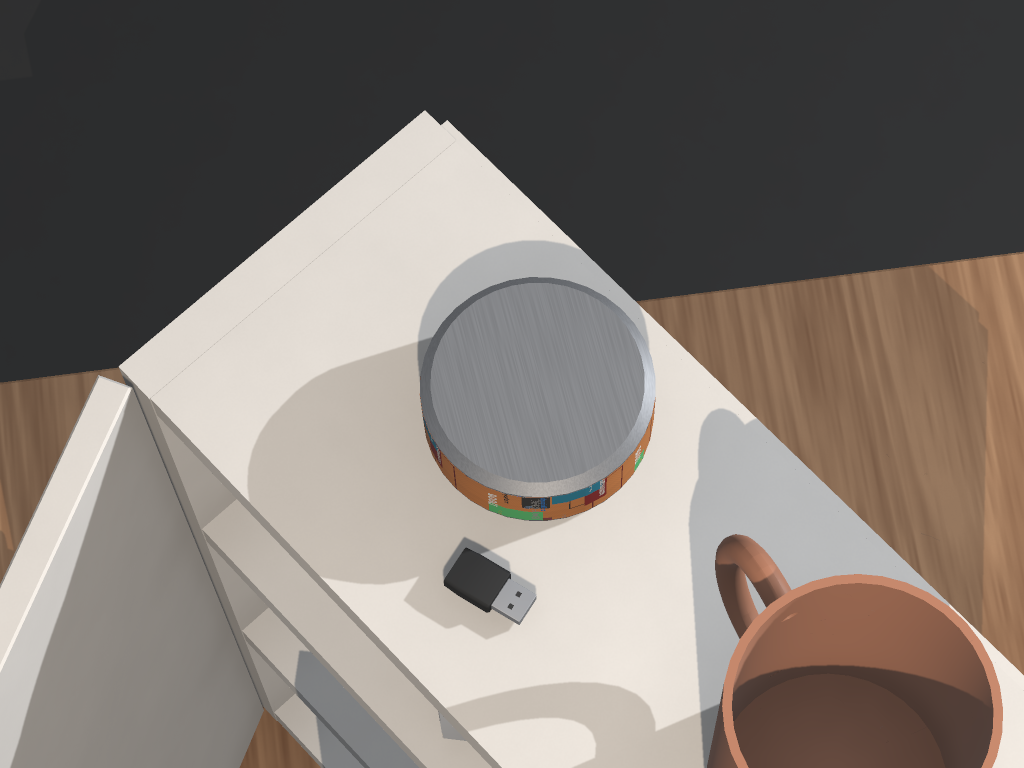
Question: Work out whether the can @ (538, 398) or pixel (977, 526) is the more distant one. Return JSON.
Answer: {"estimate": "pixel (977, 526)"}

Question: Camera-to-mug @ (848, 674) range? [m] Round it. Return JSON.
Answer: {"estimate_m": 1.0}

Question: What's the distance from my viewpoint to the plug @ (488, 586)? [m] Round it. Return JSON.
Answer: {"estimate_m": 1.0}

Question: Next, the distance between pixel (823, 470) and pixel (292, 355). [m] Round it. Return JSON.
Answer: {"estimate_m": 0.6}

